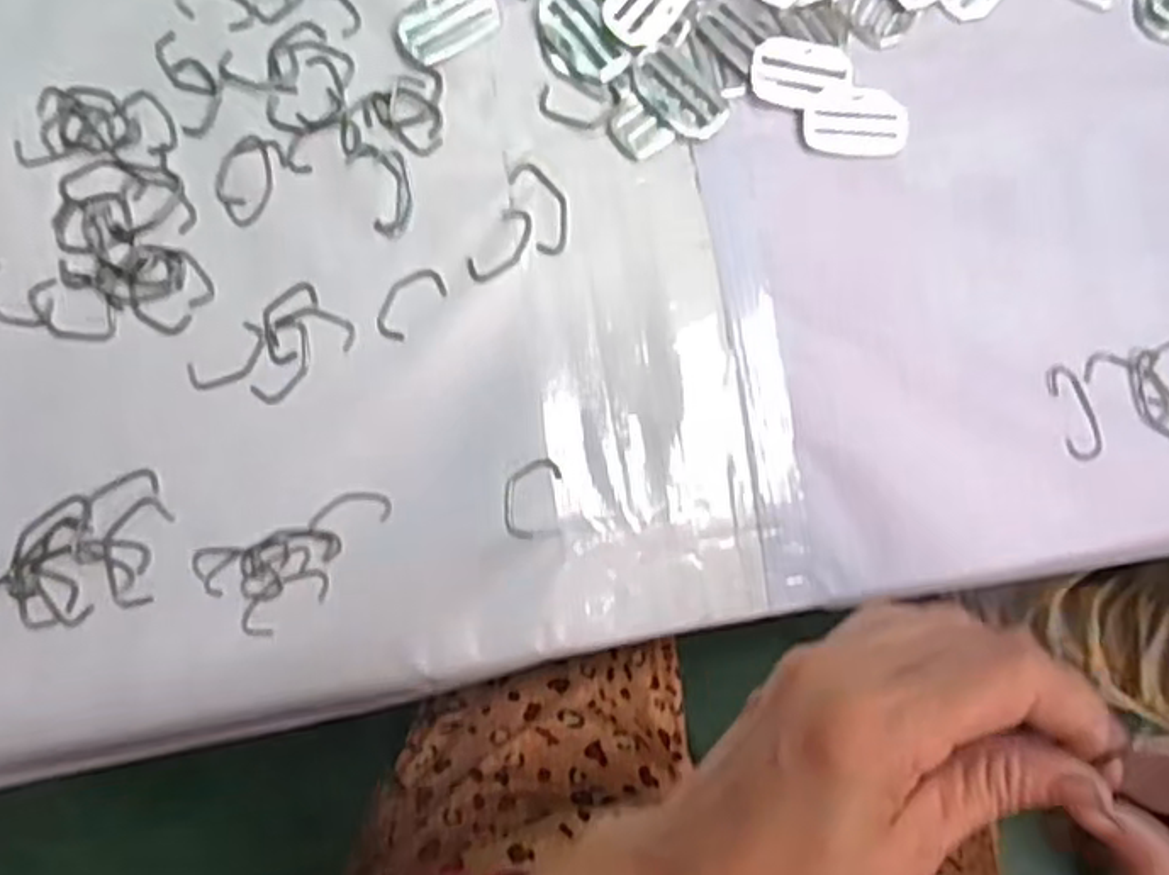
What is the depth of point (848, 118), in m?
0.448
